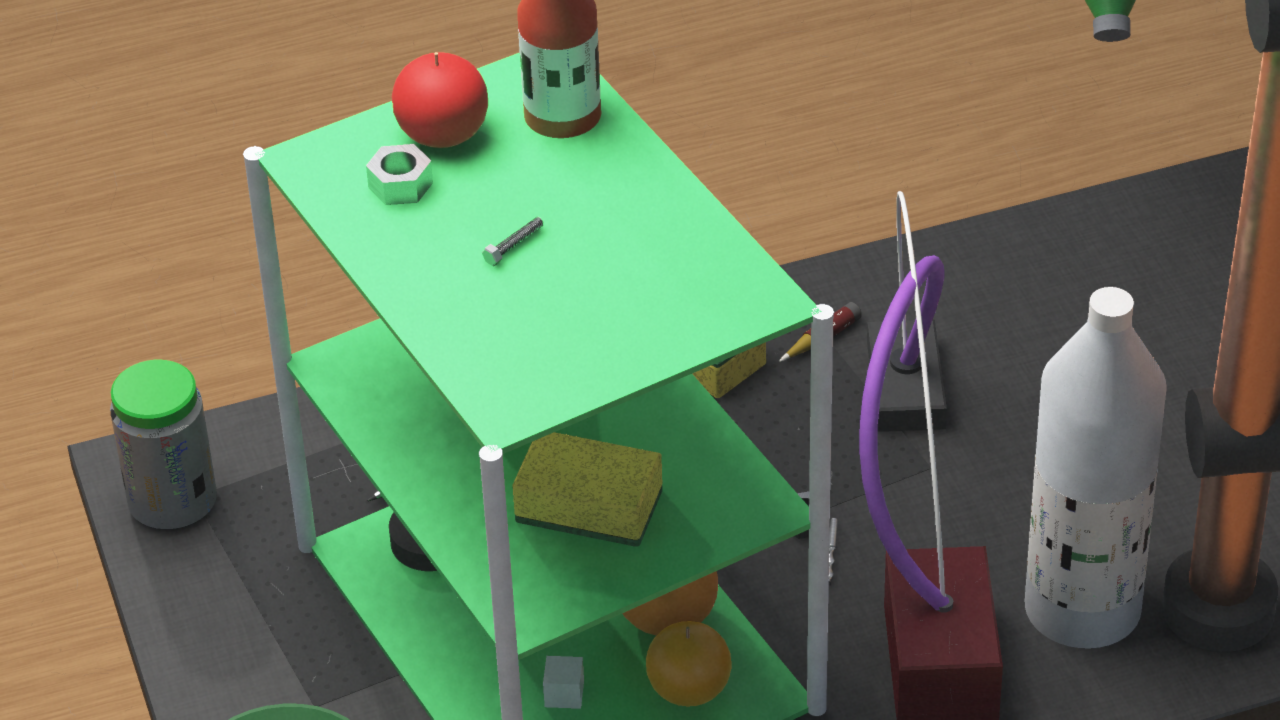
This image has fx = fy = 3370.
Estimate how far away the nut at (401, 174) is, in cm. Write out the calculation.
True size ≈ 4.4 cm
Edges: (367, 177), (431, 172)
Size in the image = √((431 − 367)² + (177 − 172)²) = 64 px
Distance from the camera = focal length × true size ÷ size in the image = 3370 × 4.4 ÷ 64 = 231.7 cm
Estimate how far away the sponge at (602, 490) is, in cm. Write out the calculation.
True size ≈ 9.8 cm
Edges: (518, 473), (657, 501)
Size in the image = √((657 − 518)² + (501 − 473)²) = 142 px
Distance from the camera = focal length × true size ÷ size in the image = 3370 × 9.8 ÷ 142 = 232.6 cm
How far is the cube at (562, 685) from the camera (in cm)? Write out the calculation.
True size ≈ 3.7 cm
Edges: (562, 707), (564, 656)
Size in the image = √((564 − 562)² + (707 − 656)²) = 51 px
Distance from the camera = focal length × true size ÷ size in the image = 3370 × 3.7 ÷ 51 = 244.5 cm
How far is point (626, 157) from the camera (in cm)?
232.5
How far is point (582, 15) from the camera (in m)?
2.283
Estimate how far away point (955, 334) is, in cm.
276.8
